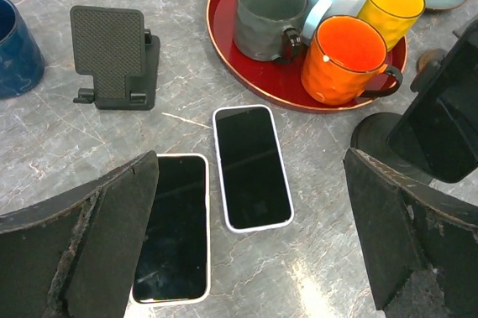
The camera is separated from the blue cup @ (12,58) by 34.2 centimetres.
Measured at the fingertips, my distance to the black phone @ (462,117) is 20.5 centimetres.
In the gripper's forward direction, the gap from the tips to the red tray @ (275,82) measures 24.1 centimetres.
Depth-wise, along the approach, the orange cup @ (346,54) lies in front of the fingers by 22.1 centimetres.
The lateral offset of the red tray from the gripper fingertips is 3.0 centimetres to the right.
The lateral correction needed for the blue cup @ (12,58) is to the left.
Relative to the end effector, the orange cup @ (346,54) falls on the right.
